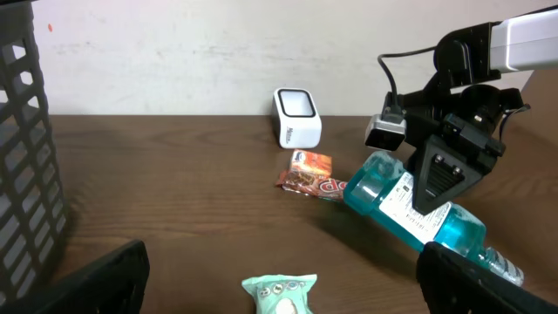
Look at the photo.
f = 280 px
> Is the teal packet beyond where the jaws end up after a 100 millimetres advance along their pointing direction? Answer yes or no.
Yes
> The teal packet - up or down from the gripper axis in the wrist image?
Down
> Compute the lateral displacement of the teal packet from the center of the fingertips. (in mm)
3 millimetres to the left
